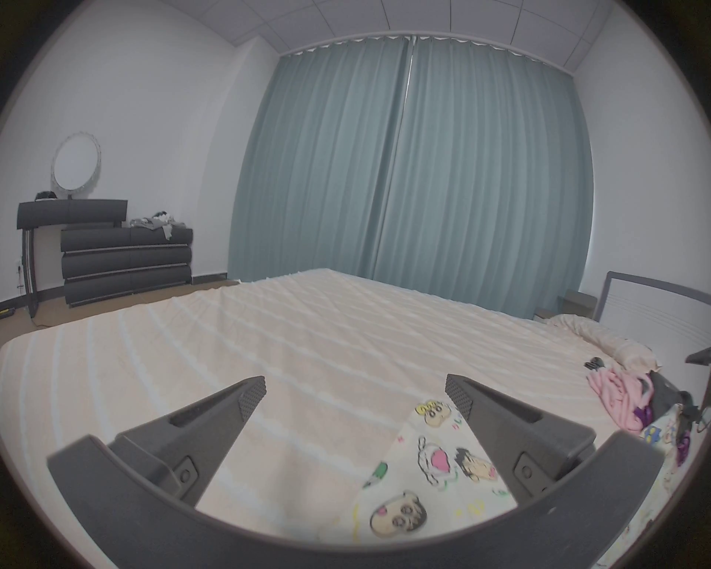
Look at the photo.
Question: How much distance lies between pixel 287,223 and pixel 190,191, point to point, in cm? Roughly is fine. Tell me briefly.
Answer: The real-world distance between pixel 287,223 and pixel 190,191 is approximately 107 centimetres.

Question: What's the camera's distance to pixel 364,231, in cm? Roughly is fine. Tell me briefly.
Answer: Seen from the camera, pixel 364,231 lies at a depth of 139 centimetres.

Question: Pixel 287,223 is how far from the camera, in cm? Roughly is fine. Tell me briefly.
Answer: The depth of pixel 287,223 is 157 centimetres.

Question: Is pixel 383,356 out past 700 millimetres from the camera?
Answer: no

